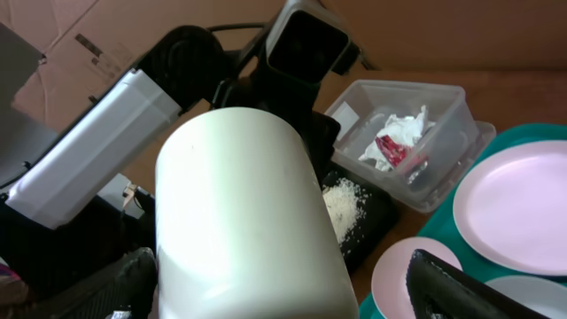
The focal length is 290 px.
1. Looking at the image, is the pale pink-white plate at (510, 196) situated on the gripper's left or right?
right
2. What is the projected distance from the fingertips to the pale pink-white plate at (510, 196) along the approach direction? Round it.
roughly 26 cm
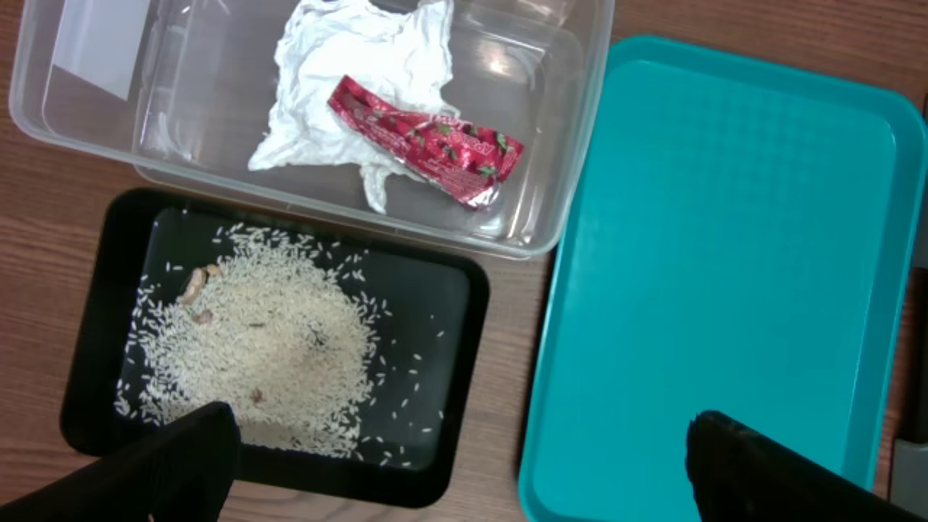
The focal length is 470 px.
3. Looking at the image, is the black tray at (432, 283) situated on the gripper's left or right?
left
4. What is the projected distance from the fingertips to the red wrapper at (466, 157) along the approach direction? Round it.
roughly 27 cm
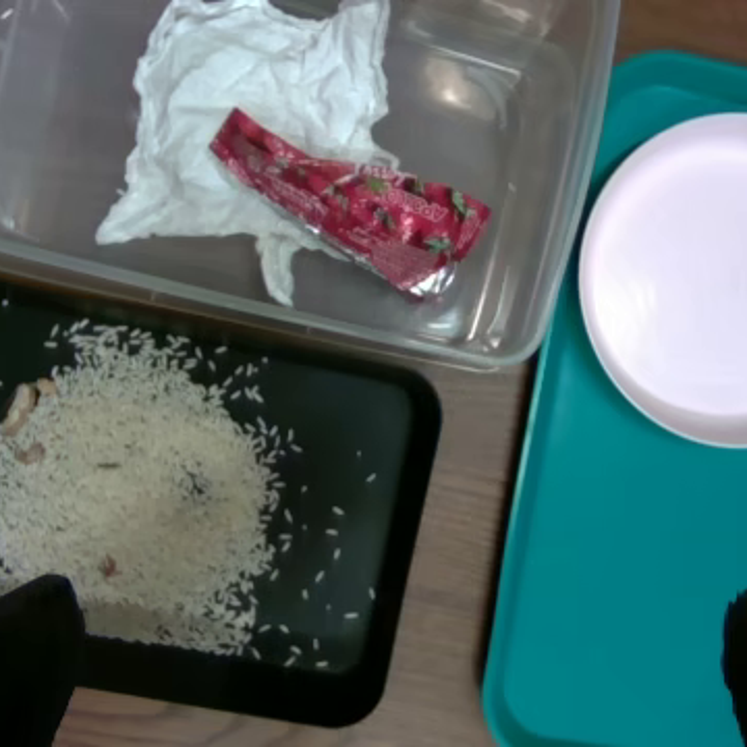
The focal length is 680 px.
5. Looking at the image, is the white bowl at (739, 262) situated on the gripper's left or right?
right
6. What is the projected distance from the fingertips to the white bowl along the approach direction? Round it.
roughly 31 cm
